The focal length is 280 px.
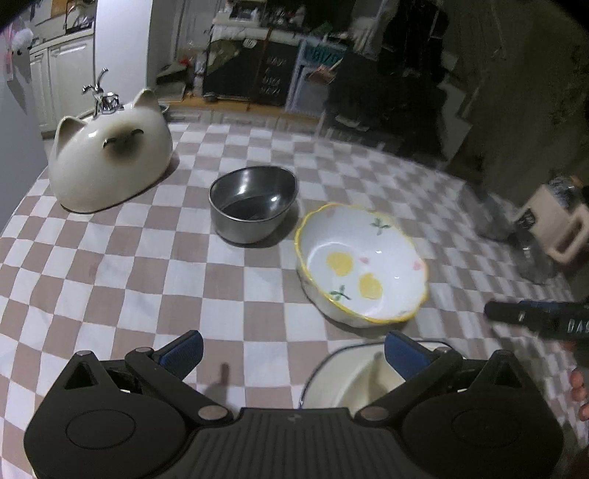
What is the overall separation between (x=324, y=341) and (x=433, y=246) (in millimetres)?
254

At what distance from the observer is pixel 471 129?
2174 mm

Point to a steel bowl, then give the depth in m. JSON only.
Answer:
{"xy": [254, 203], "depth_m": 0.325}

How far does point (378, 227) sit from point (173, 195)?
0.262 m

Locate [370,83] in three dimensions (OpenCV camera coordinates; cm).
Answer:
(52.9, -126.9, 151.9)

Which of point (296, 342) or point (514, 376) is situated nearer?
point (514, 376)

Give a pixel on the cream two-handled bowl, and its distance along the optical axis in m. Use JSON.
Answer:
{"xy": [369, 380], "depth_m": 0.174}

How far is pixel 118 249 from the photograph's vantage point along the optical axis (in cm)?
25.4

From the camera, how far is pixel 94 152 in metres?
0.224

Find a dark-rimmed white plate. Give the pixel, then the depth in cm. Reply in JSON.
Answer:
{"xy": [313, 376], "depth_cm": 18.5}

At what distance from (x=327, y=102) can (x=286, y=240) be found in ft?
5.732

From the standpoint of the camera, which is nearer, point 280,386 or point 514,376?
point 514,376

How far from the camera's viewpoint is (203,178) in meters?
0.352

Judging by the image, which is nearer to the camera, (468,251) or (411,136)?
(468,251)

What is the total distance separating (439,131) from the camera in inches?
75.22

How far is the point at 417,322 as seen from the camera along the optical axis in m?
0.294

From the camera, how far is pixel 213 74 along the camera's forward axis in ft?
5.046

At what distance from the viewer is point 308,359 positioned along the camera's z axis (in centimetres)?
23.8

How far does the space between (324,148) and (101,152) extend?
38.2 centimetres

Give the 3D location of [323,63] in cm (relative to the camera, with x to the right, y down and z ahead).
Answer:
(20.3, -140.2, 148.2)

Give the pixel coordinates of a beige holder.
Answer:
(560,229)
